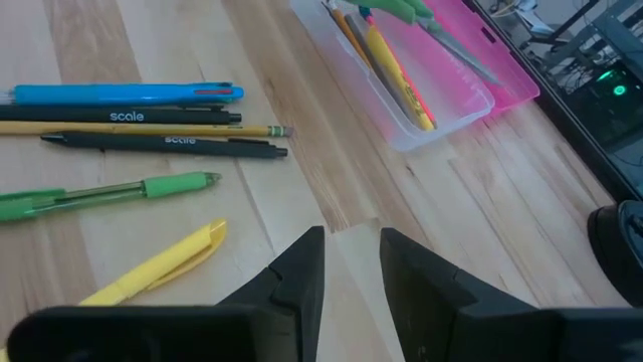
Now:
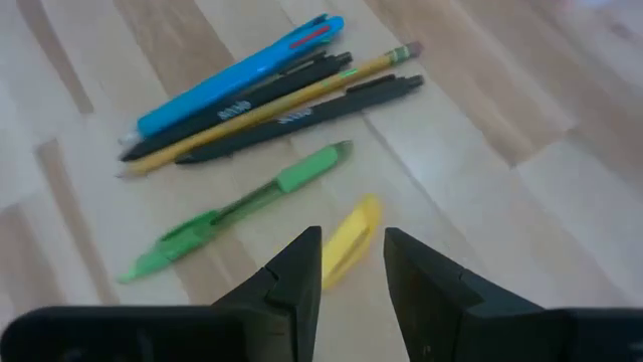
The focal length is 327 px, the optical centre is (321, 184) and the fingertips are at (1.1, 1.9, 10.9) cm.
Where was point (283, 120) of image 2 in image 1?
[169, 139]
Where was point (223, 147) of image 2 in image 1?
[101, 141]
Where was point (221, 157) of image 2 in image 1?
[94, 149]
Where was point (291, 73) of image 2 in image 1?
[189, 110]
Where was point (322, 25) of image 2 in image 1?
[226, 88]
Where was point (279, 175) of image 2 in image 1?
[147, 180]
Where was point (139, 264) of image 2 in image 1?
out of view
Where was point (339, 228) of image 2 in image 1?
[185, 239]
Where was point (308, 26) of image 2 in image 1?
[215, 85]
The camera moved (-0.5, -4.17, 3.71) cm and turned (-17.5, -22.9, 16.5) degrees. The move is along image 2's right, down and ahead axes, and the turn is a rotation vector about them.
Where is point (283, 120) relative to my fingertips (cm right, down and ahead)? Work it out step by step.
Same point in image 1: (169, 139)
Lens distortion: small
Without the rotation = (169, 139) rotated by (17.5, 22.9, -16.5) degrees = (283, 67)
Shift in y = 67 - 120 = -53 px
Pixels from centre = 67 - 184 = -117 px
Depth = (focal length · move down - pixels from centre · move ahead) / shift = (327 · (-4.17) - (-117) · 3.71) / (-53) = (-1363.59 - (-434.07)) / (-53) = -929.52 / (-53) = 17.5 cm
Right of the camera = (x - centre x) · depth / focal length = (283 - 321) · 17.5 / 327 = -2.0 cm
Down from the camera = (y - centre y) · depth / focal length = (120 - 184) · 17.5 / 327 = -3.4 cm
From the fingertips = (right, down, depth) - fingertips = (-2.0, -3.4, 17.5) - (1.1, 1.9, 10.9) = (-3.1, -5.3, 6.6) cm
Would the fingertips close on that exact spot? no
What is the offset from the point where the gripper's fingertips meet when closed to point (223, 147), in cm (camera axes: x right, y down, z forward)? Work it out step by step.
Same point in image 1: (101, 141)
Lens distortion: small
Without the rotation = (101, 141) rotated by (17.5, 22.9, -16.5) degrees = (234, 91)
Shift in y = 91 - 147 = -56 px
Pixels from centre = 91 - 184 = -93 px
Depth = (focal length · move down - pixels from centre · move ahead) / shift = (327 · (-4.17) - (-93) · 3.71) / (-56) = (-1363.59 - (-345.03)) / (-56) = -1018.56 / (-56) = 18.2 cm
Right of the camera = (x - centre x) · depth / focal length = (223 - 321) · 18.2 / 327 = -5.5 cm
Down from the camera = (y - centre y) · depth / focal length = (147 - 184) · 18.2 / 327 = -2.1 cm
From the fingertips = (right, down, depth) - fingertips = (-5.5, -2.1, 18.2) - (1.1, 1.9, 10.9) = (-6.6, -4.0, 7.3) cm
Would the fingertips close on that exact spot? no
